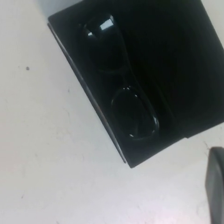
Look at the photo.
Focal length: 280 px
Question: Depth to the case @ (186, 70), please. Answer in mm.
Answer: 269

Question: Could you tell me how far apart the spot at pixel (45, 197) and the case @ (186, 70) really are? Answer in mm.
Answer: 196

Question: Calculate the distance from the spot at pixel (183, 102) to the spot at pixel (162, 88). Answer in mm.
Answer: 25

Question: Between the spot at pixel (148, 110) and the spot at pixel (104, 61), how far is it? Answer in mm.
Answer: 65

